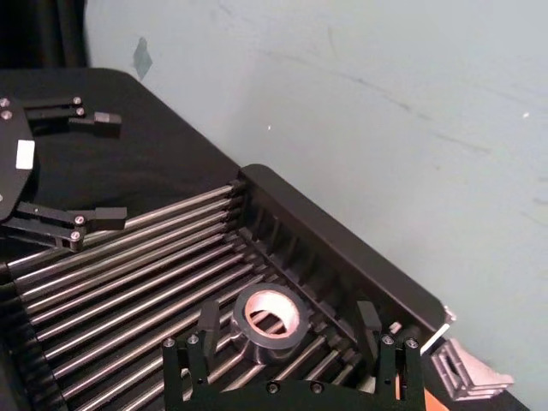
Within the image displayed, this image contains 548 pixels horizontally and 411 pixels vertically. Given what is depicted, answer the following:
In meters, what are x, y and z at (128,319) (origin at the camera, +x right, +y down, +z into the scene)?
(-0.117, 0.087, 0.267)

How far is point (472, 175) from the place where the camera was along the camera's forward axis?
0.284 meters

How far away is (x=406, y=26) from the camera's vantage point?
285 mm

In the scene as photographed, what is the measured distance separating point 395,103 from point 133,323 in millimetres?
298

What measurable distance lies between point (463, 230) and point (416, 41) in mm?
171

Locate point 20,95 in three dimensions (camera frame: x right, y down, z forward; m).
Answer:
(-0.396, -0.178, 0.517)

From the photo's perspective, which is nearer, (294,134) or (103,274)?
(103,274)

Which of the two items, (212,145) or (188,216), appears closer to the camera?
(188,216)

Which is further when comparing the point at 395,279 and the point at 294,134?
the point at 294,134

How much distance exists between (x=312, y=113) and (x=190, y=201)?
0.594 feet

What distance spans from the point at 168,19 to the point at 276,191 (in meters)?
0.394

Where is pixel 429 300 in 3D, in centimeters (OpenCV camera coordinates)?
(11.2, 6.6, 24.6)

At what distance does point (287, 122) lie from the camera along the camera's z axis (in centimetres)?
41.7

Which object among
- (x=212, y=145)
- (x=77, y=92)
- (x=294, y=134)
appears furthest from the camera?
(x=77, y=92)

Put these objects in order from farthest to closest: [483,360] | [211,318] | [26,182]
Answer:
[483,360]
[26,182]
[211,318]

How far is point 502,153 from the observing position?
10.37 inches

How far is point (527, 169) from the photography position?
0.837 ft

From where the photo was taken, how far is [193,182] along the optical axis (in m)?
0.444

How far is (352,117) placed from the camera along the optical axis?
0.349 metres

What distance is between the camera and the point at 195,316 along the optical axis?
27.7 centimetres

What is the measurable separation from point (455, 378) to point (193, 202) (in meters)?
0.271

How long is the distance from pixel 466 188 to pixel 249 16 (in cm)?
31.5

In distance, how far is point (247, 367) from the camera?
259 mm
